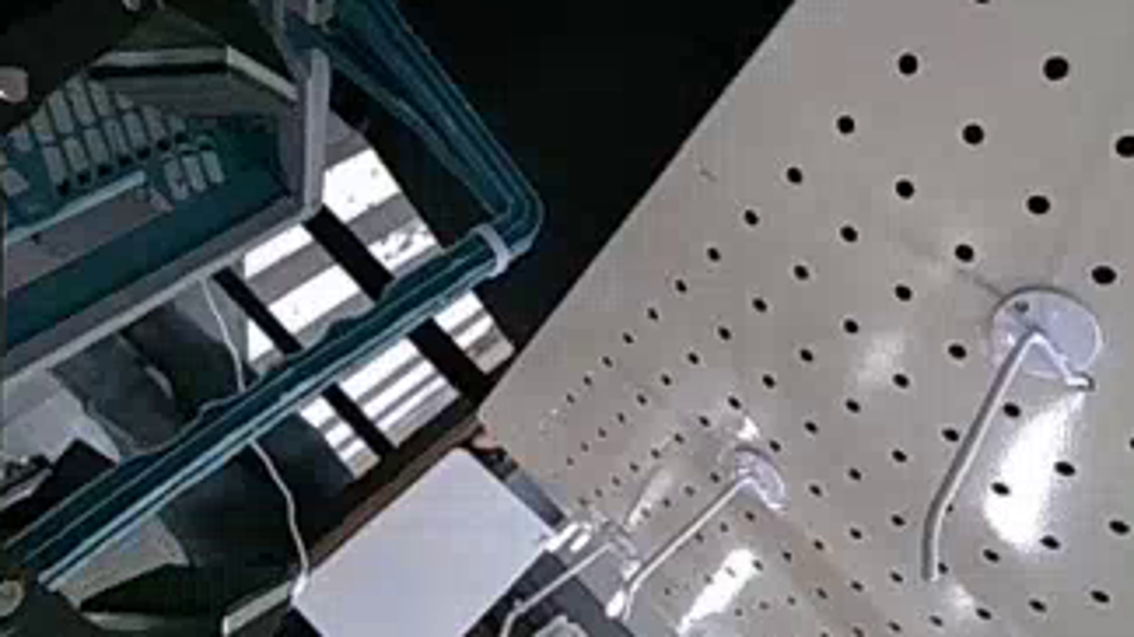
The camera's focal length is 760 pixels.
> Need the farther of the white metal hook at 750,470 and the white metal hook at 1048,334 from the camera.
the white metal hook at 750,470
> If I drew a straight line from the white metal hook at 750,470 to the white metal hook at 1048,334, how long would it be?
0.175 meters
